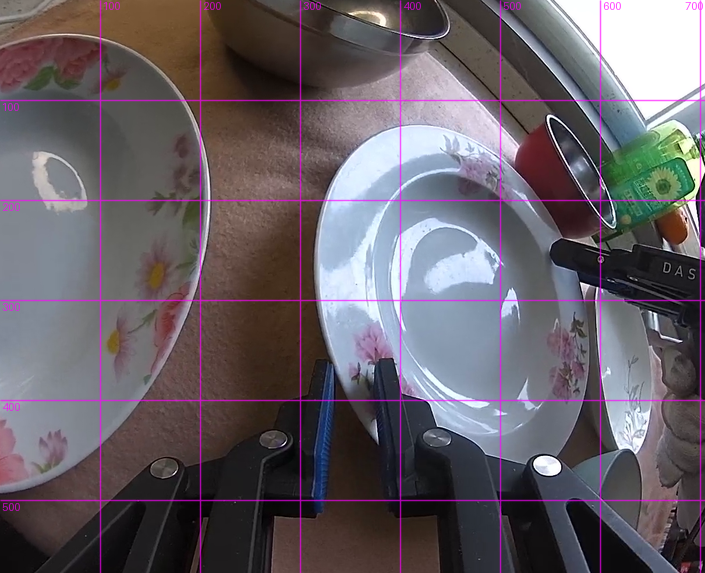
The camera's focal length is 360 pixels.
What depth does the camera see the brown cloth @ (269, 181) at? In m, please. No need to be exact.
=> 0.16
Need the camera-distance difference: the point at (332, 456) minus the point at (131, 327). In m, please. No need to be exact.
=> 0.04
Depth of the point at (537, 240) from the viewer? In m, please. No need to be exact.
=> 0.21
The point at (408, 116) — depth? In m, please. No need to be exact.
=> 0.22
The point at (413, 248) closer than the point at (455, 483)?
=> No.
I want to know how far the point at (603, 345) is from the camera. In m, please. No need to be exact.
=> 0.28
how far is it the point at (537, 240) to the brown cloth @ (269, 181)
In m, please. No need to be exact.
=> 0.17
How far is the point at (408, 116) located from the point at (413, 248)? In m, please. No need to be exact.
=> 0.11
